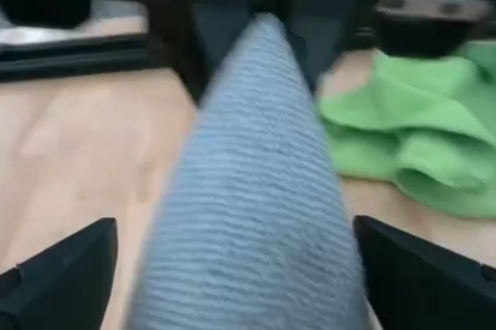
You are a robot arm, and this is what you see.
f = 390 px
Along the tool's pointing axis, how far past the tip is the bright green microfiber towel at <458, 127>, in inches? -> Roughly 8.1 in.
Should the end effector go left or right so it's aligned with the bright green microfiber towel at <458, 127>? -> right
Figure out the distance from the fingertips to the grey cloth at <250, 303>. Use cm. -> 3.5 cm away.
